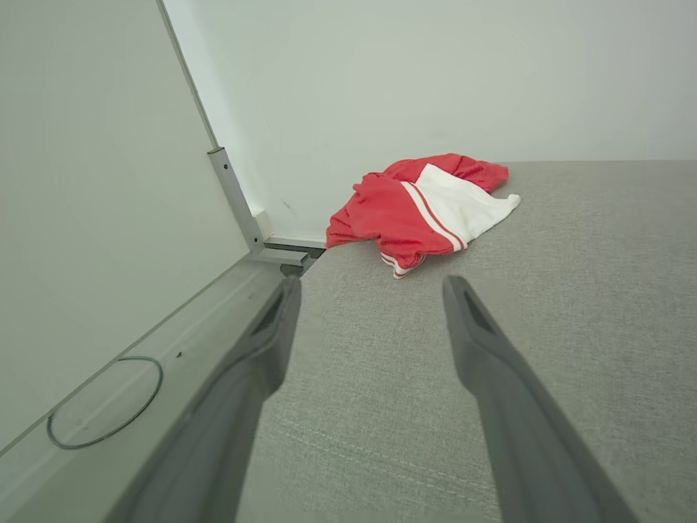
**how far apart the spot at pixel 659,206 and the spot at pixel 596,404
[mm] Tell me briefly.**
Between the spot at pixel 659,206 and the spot at pixel 596,404, the distance is 241 millimeters.

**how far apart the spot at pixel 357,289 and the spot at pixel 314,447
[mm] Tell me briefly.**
Between the spot at pixel 357,289 and the spot at pixel 314,447, the distance is 156 millimeters.

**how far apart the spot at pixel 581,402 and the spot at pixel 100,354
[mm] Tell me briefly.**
Between the spot at pixel 581,402 and the spot at pixel 100,354, the distance is 852 millimeters.

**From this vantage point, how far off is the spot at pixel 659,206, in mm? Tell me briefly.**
The distance from the camera to the spot at pixel 659,206 is 320 millimeters.

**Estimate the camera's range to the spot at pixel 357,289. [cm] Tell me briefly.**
Looking through the camera, the spot at pixel 357,289 is about 34.9 centimeters away.

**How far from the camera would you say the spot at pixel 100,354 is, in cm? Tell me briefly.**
The z-distance from the camera to the spot at pixel 100,354 is 73.3 centimeters.

